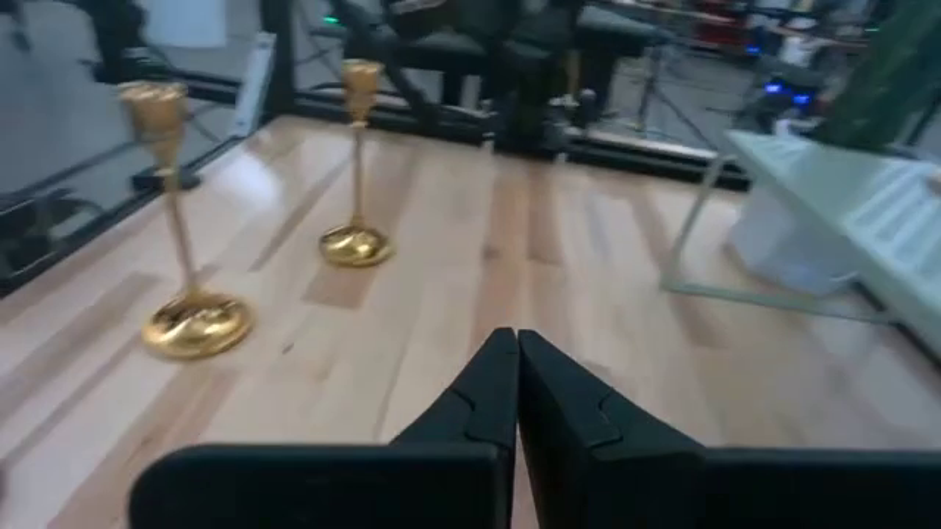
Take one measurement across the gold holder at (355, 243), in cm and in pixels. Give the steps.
Real size ≈ 16.4 cm
Opposite edges: (356, 59), (356, 266)
Apparent size = 266 - 59 = 207 px
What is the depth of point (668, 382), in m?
0.349
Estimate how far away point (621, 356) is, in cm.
36.4
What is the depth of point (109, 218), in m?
0.412
